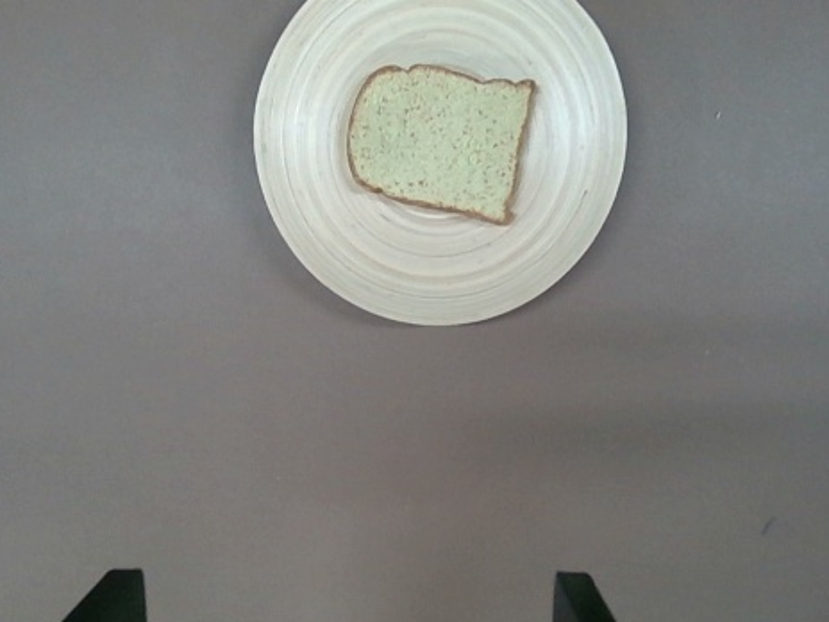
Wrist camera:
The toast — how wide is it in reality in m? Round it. 0.14 meters
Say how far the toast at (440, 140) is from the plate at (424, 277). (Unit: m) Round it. 0.11 meters
